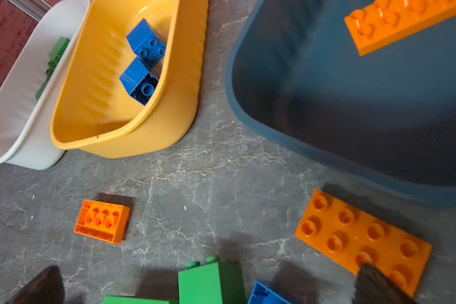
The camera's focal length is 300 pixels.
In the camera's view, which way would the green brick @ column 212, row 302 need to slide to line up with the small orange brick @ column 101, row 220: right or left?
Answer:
left
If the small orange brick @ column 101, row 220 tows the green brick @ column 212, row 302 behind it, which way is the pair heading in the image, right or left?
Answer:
left
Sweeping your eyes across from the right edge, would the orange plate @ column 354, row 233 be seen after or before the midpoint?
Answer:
before
